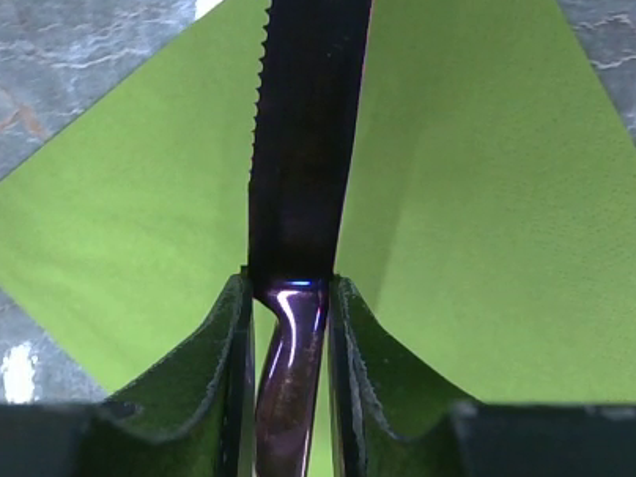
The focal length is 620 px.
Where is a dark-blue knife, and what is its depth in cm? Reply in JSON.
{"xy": [315, 59], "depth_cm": 11.6}
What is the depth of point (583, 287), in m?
0.179
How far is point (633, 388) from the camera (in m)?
0.193
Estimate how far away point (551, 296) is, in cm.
18.3
